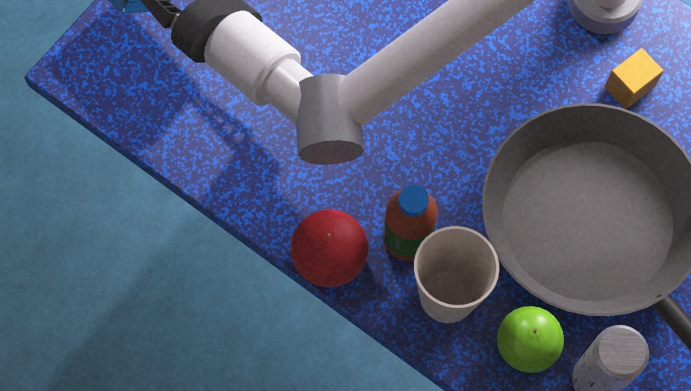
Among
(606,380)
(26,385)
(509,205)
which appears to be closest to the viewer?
(606,380)

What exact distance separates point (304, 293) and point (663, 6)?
2.568 ft

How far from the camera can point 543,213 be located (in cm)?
144.1

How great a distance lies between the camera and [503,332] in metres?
1.352

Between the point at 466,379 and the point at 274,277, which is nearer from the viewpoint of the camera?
the point at 466,379

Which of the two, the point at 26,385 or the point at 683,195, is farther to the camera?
the point at 26,385

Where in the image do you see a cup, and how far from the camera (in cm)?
[455, 272], 141.8 cm

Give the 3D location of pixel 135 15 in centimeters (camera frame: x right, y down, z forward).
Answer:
(-24.2, -20.7, 152.3)

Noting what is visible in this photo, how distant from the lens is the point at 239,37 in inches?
50.39

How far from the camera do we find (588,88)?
58.92 inches

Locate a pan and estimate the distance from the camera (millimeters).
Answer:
(593, 212), 1442 millimeters

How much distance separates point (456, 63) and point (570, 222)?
0.744ft

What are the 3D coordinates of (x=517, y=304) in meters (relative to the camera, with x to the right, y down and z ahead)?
(0.183, 0.116, 1.411)

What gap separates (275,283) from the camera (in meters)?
2.071

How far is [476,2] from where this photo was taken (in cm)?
121.4

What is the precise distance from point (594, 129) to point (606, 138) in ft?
0.062

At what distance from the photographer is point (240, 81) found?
1281 mm

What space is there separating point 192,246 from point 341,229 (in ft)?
2.524

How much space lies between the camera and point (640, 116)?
1436mm
